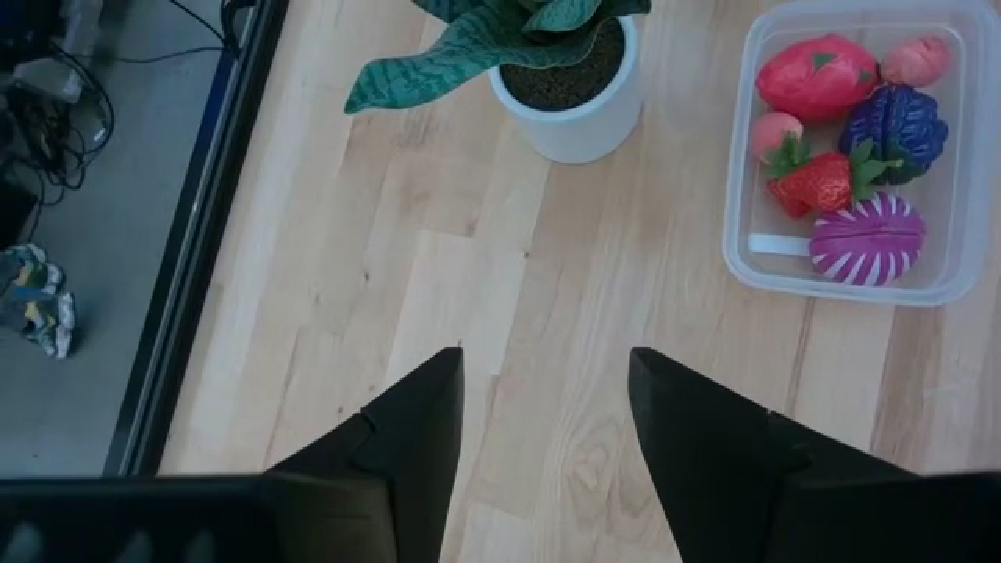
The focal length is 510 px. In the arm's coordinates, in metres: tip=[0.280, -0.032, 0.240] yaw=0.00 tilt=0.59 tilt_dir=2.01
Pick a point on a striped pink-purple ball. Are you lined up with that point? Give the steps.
Striped pink-purple ball: at (867, 243)
Where the gripper would land: (621, 375)
Error right in the image ≈ 0.140 m
Error up in the image ≈ 0.071 m
Image right, in the arm's axes = (cos(yaw), sin(yaw)) = (cos(0.00), sin(0.00)) = (1.000, 0.000)
Image up, in the arm's axes = (-sin(yaw), cos(yaw)) = (0.000, 1.000)
Move = error right × image right + error up × image up = 0.140 × (1.000, 0.000) + 0.071 × (0.000, 1.000) = (0.140, 0.071) m
New position = tip + move = (0.280, -0.032) + (0.140, 0.071) = (0.420, 0.039) m
Distance to move = √(0.140² + 0.071²) = 0.157 m
Lined up (within 0.02 m)? 0.157 ≥ 0.02, so no
